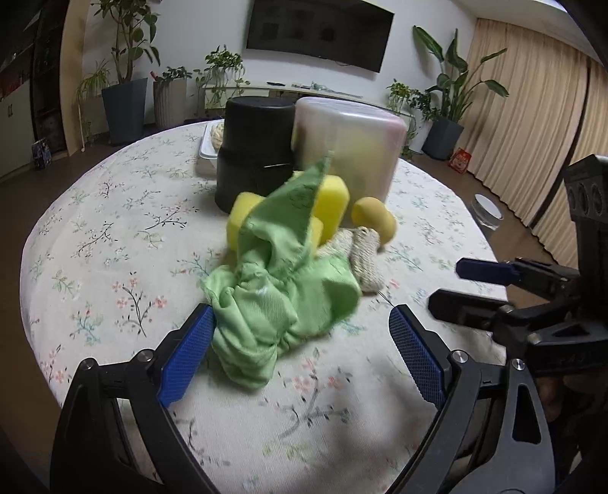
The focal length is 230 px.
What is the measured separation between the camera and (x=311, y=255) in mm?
138

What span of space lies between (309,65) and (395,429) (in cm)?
238.9

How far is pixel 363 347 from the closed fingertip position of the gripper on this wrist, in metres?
0.066

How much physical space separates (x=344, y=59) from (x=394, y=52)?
61.5 cm

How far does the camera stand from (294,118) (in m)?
0.208

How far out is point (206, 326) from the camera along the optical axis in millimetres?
104

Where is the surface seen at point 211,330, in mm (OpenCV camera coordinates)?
(-46, 45, 109)

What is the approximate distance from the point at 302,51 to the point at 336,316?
227.5 cm

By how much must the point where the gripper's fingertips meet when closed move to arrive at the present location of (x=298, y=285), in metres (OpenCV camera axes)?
(-0.001, -0.011, 0.000)

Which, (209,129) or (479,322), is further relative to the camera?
(209,129)

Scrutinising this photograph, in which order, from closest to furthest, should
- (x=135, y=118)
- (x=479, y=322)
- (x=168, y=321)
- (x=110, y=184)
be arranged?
(x=479, y=322), (x=168, y=321), (x=110, y=184), (x=135, y=118)

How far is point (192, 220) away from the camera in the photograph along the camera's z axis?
22.2 cm

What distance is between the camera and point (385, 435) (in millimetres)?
104

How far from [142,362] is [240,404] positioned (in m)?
0.076

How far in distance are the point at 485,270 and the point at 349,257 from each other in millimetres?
123

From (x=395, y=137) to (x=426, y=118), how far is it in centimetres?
252.6

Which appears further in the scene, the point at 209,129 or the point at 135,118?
the point at 135,118

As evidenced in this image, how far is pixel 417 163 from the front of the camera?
199.7cm

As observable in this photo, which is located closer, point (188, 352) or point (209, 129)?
point (188, 352)

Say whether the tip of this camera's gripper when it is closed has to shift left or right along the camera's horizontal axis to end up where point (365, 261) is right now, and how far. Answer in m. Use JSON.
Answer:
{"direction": "right", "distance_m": 0.054}

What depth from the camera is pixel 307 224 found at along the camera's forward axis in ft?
0.428

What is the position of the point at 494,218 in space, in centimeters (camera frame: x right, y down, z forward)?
(93.5, -11.9, 85.3)

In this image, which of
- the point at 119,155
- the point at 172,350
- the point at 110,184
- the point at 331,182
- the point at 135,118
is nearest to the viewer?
the point at 172,350

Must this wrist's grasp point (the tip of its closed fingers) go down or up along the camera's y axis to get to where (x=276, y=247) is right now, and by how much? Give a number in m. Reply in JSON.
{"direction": "up", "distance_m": 0.032}

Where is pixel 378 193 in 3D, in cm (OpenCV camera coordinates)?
(8.0, -5.1, 23.3)

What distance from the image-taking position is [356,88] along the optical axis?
196.6 cm

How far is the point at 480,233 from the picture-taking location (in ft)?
1.038
